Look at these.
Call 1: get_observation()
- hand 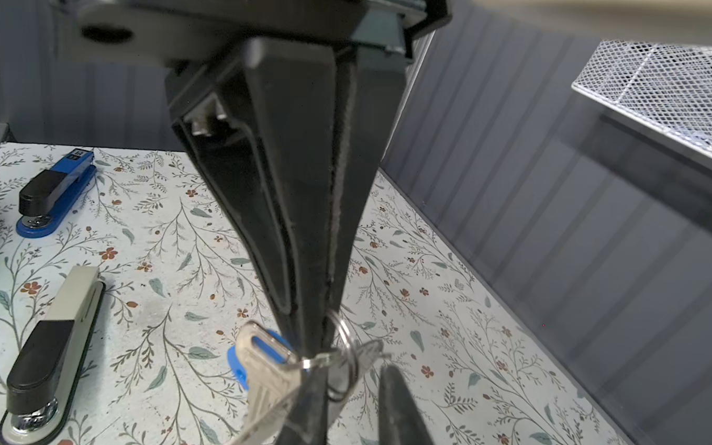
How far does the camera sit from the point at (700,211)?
456 millimeters
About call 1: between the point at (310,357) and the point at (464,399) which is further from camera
the point at (464,399)
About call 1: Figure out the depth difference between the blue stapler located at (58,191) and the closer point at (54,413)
136 millimeters
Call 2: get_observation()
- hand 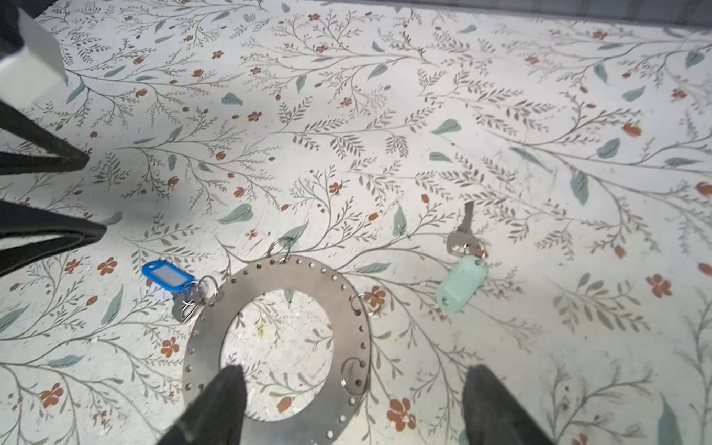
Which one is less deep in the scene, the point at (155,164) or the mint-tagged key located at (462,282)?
the mint-tagged key located at (462,282)
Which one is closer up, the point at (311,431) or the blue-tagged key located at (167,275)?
the point at (311,431)
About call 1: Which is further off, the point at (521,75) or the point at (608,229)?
the point at (521,75)
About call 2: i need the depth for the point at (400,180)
335 millimeters
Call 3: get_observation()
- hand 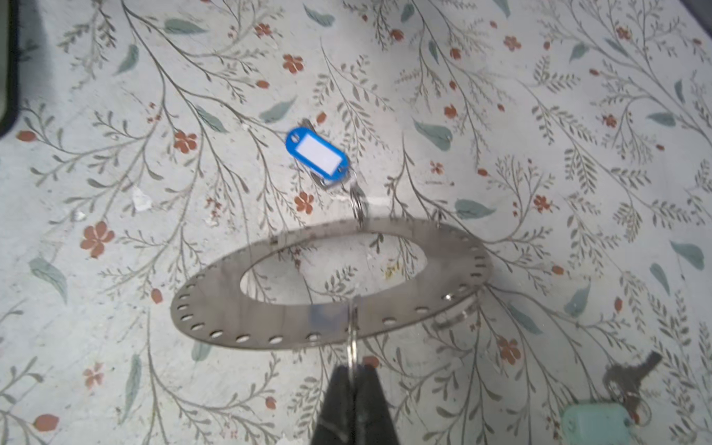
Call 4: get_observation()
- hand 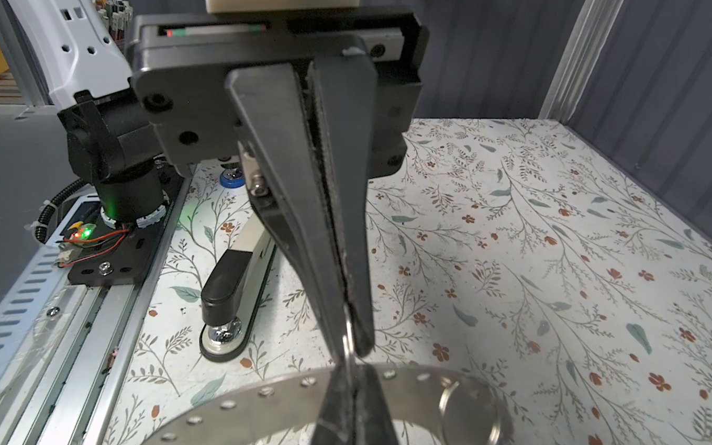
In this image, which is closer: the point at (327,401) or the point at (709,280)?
the point at (327,401)
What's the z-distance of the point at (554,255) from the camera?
448 millimeters
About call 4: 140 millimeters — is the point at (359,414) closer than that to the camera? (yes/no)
yes
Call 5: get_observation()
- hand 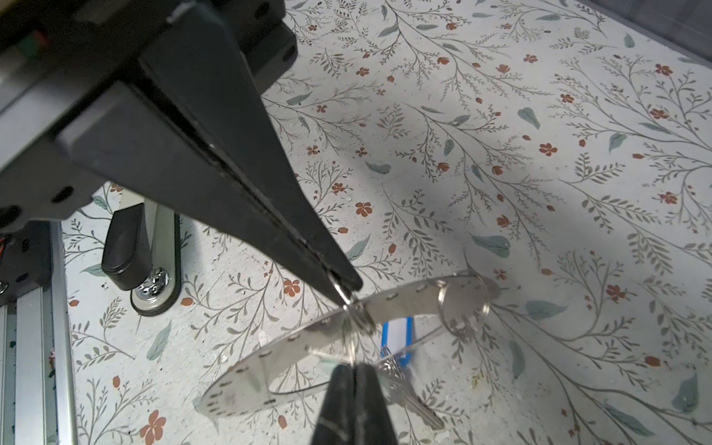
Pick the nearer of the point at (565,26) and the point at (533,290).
the point at (533,290)
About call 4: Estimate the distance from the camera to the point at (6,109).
577 millimeters
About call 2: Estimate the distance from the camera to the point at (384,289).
287 millimeters
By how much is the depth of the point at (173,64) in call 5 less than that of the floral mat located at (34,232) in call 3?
127 millimeters
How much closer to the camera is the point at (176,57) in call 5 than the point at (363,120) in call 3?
185 millimeters
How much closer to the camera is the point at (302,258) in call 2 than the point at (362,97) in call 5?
115 millimeters
